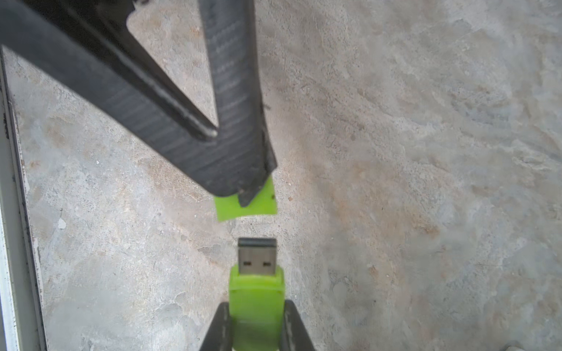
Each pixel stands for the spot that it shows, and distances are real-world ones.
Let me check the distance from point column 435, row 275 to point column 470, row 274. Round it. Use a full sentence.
Point column 435, row 275 and point column 470, row 274 sit about 3 centimetres from each other.
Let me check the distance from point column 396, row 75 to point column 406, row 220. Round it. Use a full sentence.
Point column 396, row 75 and point column 406, row 220 sit about 14 centimetres from each other.
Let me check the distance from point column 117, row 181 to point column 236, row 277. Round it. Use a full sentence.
Point column 117, row 181 and point column 236, row 277 sit about 18 centimetres from each other.
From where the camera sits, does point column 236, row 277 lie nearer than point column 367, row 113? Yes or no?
yes
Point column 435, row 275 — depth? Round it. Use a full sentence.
The camera sees point column 435, row 275 at a depth of 23 centimetres.
